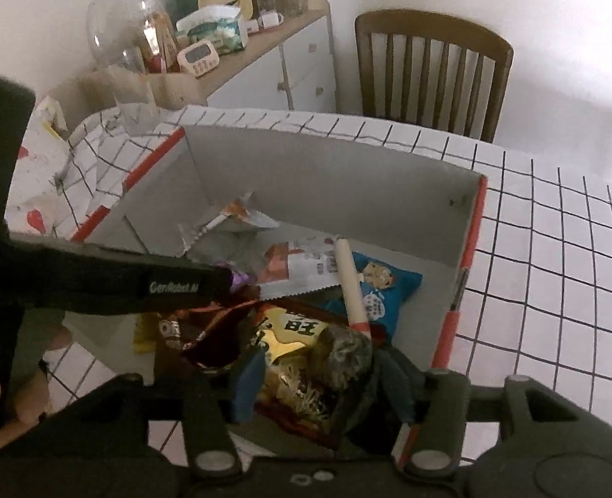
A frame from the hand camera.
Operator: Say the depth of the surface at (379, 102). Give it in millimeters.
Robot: 1042 mm
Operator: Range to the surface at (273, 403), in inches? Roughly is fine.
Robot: 8 in
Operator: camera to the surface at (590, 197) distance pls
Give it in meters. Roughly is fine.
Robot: 0.33 m
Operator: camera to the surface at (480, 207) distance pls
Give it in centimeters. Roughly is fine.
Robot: 21 cm
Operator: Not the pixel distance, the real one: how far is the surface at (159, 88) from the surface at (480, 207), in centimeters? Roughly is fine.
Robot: 56 cm
